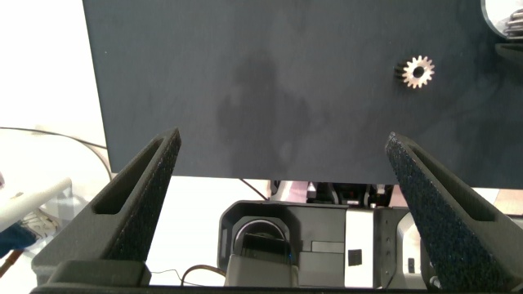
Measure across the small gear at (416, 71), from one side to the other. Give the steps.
True size ≈ 3.5 cm
Edges: (411, 61), (422, 84)
Size in the image = √((422 - 411)² + (84 - 61)²) = 25 px
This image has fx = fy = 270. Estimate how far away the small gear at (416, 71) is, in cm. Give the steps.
Depth = focal length · true size / size in the image = 270 · 3.5 / 25 = 37.8 cm
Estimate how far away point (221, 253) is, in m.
0.488
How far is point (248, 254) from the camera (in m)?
0.339
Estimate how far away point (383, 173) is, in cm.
42.7
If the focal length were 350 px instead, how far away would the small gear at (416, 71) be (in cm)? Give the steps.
Depth = focal length · true size / size in the image = 350 · 3.5 / 25 = 49.0 cm
